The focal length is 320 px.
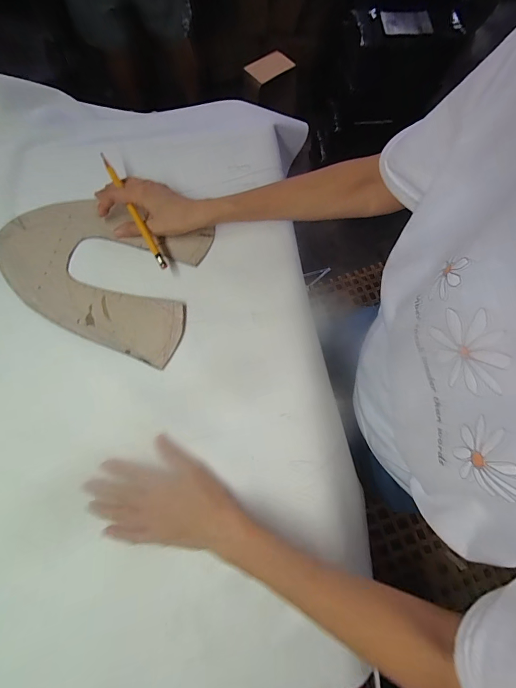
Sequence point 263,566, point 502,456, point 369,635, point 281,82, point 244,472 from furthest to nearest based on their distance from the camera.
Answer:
point 281,82
point 244,472
point 263,566
point 369,635
point 502,456

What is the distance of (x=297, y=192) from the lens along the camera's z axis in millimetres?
387

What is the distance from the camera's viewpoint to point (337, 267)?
125.8 centimetres

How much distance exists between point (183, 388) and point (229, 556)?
179mm

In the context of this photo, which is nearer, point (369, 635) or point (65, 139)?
point (369, 635)

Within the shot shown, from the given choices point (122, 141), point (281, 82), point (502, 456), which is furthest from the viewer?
point (281, 82)

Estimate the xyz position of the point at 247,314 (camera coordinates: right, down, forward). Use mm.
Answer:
(-15, -38, 412)

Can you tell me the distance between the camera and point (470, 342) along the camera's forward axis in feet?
0.76

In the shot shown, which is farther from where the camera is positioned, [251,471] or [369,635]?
[251,471]

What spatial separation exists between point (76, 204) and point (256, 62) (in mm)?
1111

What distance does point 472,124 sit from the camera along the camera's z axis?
238mm

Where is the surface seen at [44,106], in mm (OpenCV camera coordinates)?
(-356, -395, 503)

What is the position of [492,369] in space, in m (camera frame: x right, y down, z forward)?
(0.152, 0.016, 0.218)

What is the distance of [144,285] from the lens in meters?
0.42

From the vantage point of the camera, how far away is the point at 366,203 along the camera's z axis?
1.278ft

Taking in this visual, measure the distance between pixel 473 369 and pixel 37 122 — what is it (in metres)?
0.66

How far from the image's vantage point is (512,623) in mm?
212

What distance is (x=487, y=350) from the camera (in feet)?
0.72

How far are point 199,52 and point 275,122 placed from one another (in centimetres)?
130.4

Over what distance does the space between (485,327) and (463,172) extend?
0.12 metres

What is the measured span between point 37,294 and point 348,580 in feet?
1.56

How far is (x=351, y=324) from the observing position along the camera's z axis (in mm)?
503

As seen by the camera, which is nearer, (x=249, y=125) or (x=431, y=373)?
(x=431, y=373)
